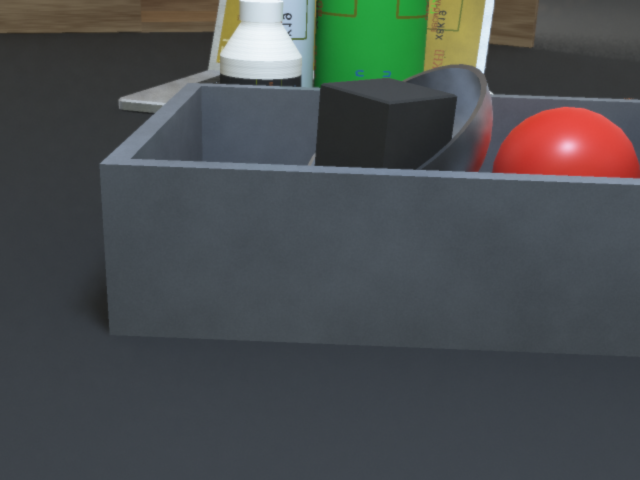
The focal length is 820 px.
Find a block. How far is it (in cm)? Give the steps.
Pixel: (382, 124)
Edge pixels: (318, 120), (452, 126)
Apparent span = √((452 - 318)² + (126 - 120)²) = 134 px
Physical span ≈ 6.3 cm
Depth = focal length × physical span / apparent span = 820 × 6.3 / 134 = 38.6 cm
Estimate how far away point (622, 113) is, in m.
0.50
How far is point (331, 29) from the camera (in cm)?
62.0
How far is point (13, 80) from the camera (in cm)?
93.7
